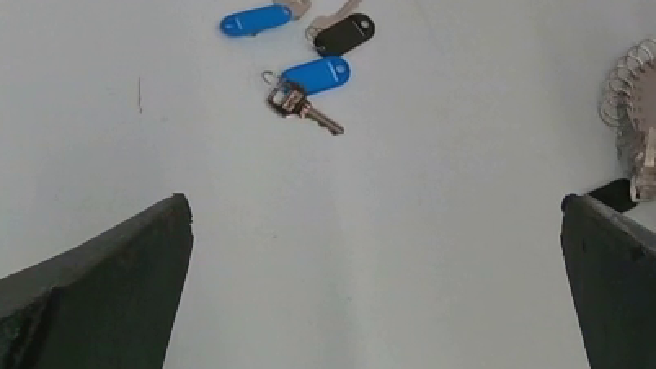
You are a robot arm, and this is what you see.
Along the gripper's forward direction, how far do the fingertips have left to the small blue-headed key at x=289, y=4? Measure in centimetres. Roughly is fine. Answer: 27 centimetres.
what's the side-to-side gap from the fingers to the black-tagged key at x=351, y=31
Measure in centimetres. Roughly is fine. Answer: Left 2 centimetres.
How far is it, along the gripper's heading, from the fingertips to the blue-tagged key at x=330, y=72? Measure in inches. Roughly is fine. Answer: 9 inches.
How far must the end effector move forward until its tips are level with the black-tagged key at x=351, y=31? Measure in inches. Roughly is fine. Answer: 10 inches.
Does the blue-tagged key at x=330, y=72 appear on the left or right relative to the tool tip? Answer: Left.
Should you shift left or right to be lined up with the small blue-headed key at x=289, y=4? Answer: Left.
